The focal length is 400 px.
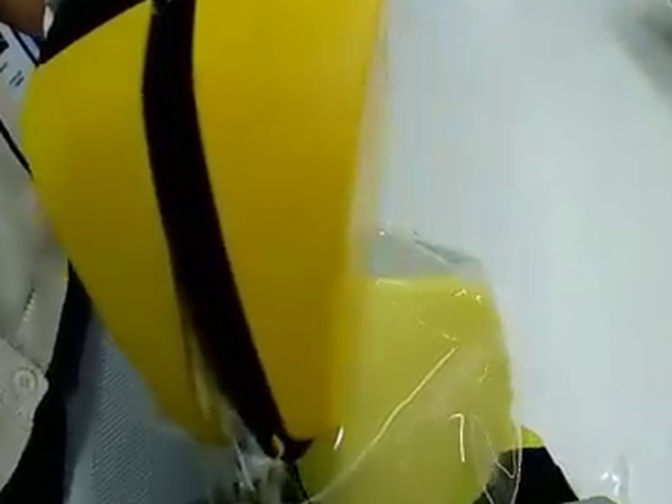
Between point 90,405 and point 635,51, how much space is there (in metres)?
0.840

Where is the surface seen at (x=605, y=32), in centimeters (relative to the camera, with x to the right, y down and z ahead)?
(44.7, -38.0, 48.3)

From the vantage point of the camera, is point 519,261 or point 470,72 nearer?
point 519,261

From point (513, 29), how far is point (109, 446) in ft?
2.600

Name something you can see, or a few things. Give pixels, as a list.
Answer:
- clear wrap [409, 469]

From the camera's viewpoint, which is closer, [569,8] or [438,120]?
[438,120]

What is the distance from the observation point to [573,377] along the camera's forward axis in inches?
10.85

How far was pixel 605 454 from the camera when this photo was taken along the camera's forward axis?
23.2 cm

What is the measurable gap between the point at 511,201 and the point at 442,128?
0.147 meters

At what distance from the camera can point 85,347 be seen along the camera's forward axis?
0.936 ft

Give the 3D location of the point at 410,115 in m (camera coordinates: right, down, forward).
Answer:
(0.098, -0.185, 0.506)

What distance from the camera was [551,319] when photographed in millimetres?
308

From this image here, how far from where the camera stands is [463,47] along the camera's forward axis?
56.0cm

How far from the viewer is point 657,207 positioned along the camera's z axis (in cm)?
31.4

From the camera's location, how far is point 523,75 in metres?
0.482

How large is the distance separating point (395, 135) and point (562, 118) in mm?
219

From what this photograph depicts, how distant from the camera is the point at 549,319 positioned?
30.9 centimetres

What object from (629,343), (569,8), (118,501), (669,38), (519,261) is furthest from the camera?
(569,8)
